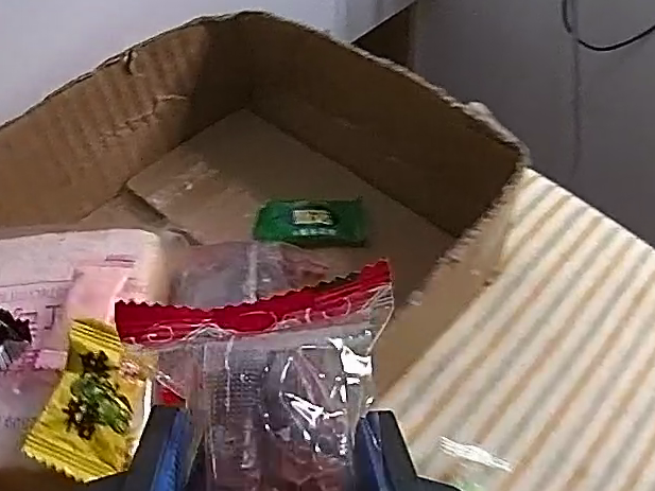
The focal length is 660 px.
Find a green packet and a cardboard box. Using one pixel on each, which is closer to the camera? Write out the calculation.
Green packet: pixel (286, 222), depth ≈ 27.0 cm
Cardboard box: pixel (220, 117), depth ≈ 32.6 cm
Depths: 27.0 < 32.6
Closer: green packet
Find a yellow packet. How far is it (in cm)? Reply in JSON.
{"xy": [85, 423], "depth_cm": 17.5}
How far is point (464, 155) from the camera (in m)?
0.240
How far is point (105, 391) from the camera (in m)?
0.179
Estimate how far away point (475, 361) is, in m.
0.238
